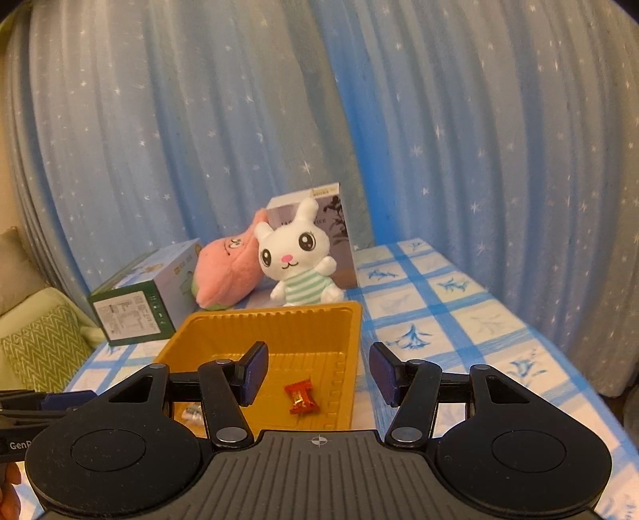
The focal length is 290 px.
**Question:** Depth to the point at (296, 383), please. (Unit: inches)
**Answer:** I'd say 13.6 in.

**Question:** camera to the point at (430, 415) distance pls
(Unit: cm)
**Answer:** Looks like 6.4 cm.

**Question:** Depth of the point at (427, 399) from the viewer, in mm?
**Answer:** About 71 mm.

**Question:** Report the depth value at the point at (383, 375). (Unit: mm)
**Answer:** It's about 103 mm away.

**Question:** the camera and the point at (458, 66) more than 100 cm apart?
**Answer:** nope

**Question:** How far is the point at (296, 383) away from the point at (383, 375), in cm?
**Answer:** 26.5 cm

